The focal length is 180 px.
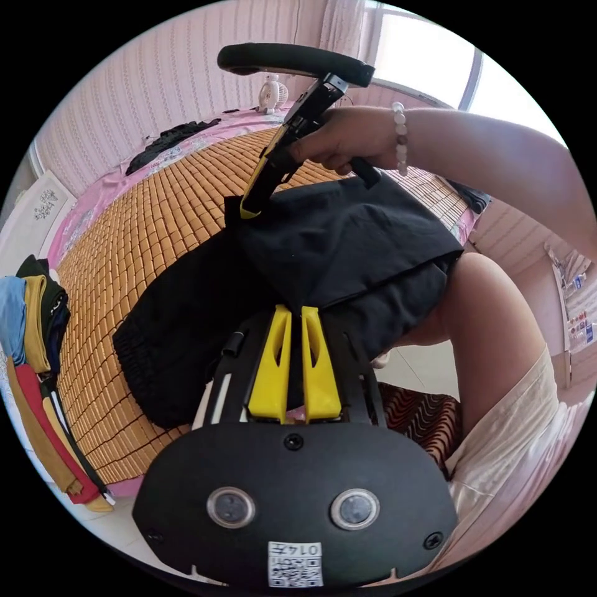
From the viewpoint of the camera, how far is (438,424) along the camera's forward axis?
0.704 ft

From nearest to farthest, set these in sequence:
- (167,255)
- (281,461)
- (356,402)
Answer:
(281,461) < (356,402) < (167,255)

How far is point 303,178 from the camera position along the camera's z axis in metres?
0.41

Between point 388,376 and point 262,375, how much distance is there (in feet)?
3.06

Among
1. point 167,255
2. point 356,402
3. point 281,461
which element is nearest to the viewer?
point 281,461

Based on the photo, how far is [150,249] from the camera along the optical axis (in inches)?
12.08

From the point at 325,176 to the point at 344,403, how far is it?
1.786 ft

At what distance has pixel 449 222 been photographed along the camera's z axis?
1.281 ft

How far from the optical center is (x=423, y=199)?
0.42 metres

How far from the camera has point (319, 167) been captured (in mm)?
447

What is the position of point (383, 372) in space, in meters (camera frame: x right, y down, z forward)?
(0.426, 0.347, 0.805)

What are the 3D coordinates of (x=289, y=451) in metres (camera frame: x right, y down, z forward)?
(-0.003, 0.045, 0.043)

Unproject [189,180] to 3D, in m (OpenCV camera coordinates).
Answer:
(-0.359, -0.404, 0.417)

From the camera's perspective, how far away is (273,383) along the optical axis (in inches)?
2.78

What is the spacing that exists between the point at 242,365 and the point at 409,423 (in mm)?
406

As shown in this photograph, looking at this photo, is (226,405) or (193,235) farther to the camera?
(193,235)

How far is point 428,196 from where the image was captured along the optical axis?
0.44 m

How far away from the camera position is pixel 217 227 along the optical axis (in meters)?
0.33

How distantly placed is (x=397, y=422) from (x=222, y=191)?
72.4cm

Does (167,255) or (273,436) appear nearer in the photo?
(273,436)

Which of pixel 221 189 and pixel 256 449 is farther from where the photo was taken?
pixel 221 189

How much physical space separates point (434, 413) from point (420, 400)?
0.213ft

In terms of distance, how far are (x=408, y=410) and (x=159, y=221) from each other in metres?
0.77
